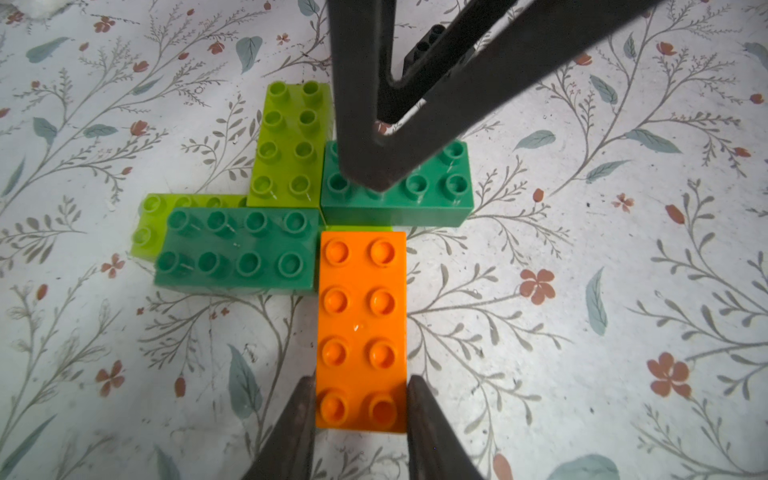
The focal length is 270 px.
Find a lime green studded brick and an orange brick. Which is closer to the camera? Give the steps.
Lime green studded brick: at (297, 122), depth ≈ 11.6 cm
Orange brick: at (361, 322), depth ≈ 8.6 cm
Compare the depths: 8.6 < 11.6
Closer: orange brick
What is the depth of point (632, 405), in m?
0.114
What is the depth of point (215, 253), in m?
0.099
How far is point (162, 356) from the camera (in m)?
0.130
